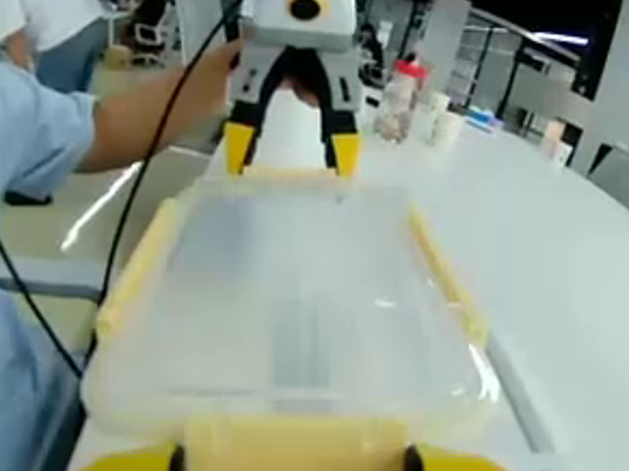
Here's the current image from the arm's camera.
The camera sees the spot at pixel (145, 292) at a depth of 18.2 centimeters.
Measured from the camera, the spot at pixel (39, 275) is 48.6 centimeters away.
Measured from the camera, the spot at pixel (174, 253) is 21.4 centimeters away.
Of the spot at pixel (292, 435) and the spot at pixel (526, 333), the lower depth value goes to the spot at pixel (292, 435).
